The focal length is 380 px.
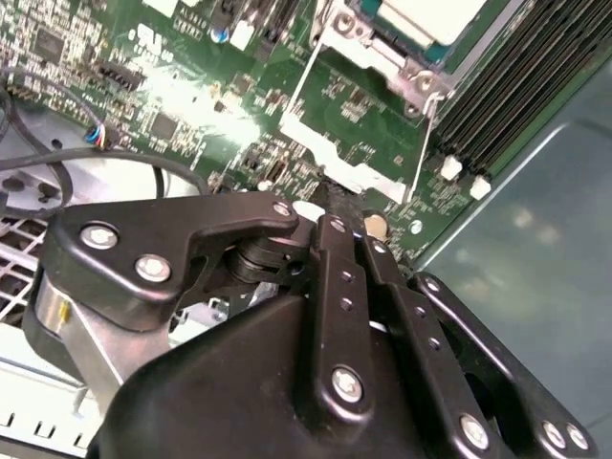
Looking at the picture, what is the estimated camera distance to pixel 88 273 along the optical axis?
0.211 feet

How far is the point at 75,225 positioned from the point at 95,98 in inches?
5.59

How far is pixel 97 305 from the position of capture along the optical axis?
2.64 inches

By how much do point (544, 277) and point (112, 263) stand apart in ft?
0.55

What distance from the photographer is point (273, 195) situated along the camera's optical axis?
12.1 centimetres

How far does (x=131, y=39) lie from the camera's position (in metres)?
0.17

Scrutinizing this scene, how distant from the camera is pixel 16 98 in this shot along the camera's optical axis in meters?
0.19

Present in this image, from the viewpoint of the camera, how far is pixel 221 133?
192 millimetres

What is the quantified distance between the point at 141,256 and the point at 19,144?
0.17 m

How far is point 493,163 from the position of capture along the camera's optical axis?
0.657 ft

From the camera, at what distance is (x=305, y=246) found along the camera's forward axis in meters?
0.11

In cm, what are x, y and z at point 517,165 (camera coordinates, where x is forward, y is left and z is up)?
(19.6, -11.1, 3.2)

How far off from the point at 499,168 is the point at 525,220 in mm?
37

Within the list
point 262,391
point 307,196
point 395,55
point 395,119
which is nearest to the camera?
point 262,391

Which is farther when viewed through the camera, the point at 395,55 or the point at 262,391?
the point at 395,55

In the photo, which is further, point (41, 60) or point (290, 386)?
point (41, 60)

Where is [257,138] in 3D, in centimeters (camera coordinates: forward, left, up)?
(19.4, 2.4, 4.6)
